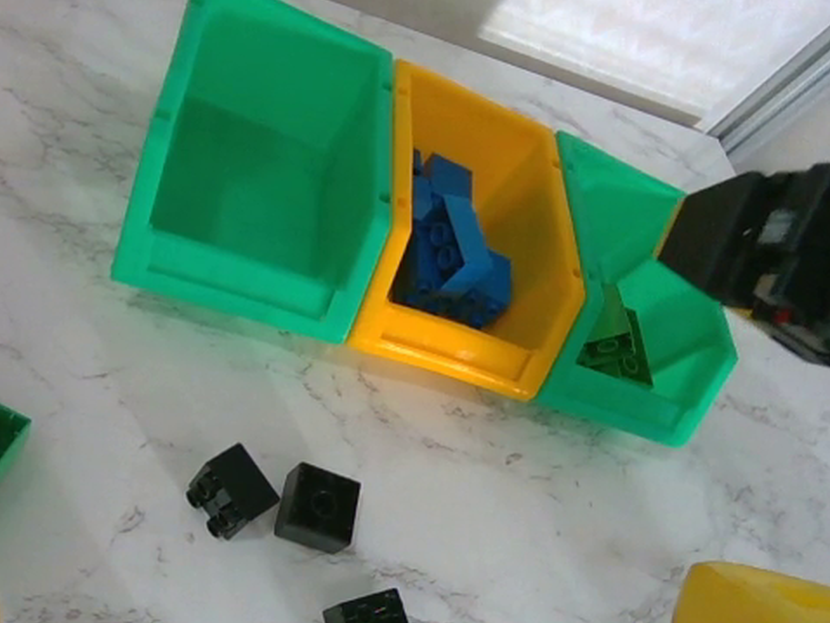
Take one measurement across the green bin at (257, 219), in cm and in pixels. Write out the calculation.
True span ~ 11.8 cm
Edges: (152, 121), (389, 190)
Span in the image = sqrt((389 - 152)**2 + (190 - 121)**2) = 247 px
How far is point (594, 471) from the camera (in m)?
0.431
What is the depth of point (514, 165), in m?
0.454
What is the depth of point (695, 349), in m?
0.434
